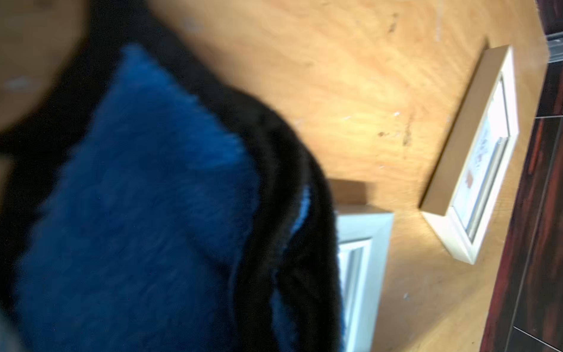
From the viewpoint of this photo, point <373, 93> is 133 millimetres away.
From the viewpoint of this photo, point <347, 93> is 120 millimetres away.
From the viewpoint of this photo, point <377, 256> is 133 millimetres away.
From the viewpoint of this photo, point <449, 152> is 203 millimetres away.
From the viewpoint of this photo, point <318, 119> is 111 millimetres away.
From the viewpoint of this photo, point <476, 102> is 211 millimetres away.
